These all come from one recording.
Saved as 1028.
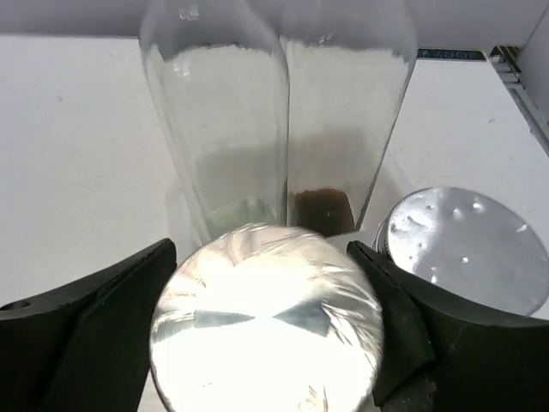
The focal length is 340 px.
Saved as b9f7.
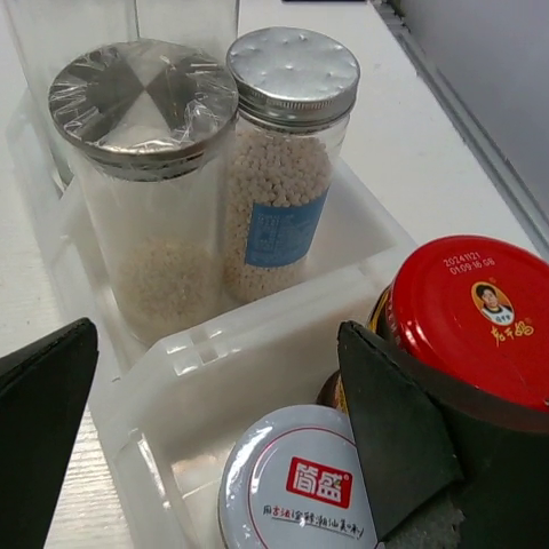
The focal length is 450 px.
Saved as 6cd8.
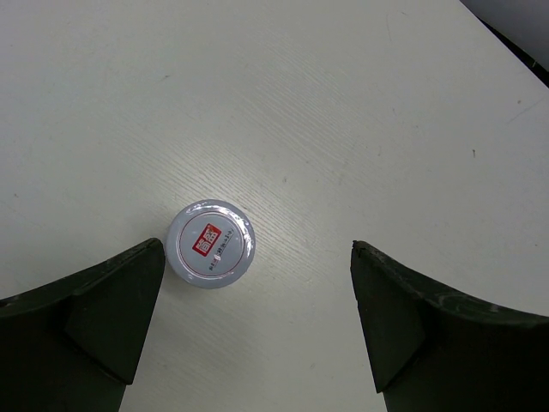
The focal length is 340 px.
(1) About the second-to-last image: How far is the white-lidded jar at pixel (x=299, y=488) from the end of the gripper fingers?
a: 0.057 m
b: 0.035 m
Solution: a: 0.057 m
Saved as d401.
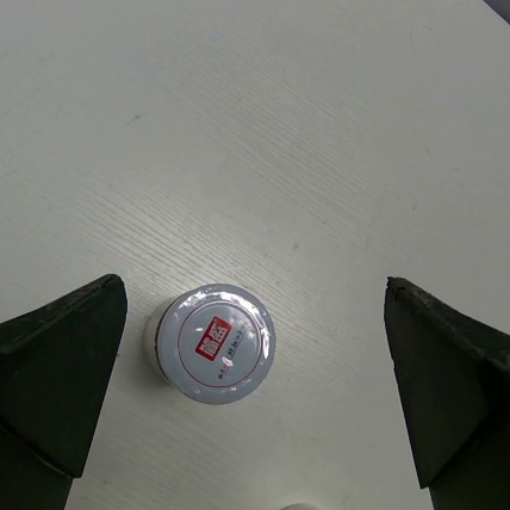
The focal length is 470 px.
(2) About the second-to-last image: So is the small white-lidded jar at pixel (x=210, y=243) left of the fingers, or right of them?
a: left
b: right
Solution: a: left
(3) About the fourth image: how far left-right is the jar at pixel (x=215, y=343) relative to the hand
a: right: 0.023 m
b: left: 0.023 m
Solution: b: left: 0.023 m
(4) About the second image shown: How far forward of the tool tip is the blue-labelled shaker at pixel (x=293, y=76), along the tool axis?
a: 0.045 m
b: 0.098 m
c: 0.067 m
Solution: b: 0.098 m
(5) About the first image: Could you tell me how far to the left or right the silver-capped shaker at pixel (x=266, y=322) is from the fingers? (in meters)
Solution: Right: 0.005 m.
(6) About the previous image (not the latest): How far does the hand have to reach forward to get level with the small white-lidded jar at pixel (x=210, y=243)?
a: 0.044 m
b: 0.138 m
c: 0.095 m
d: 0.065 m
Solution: a: 0.044 m
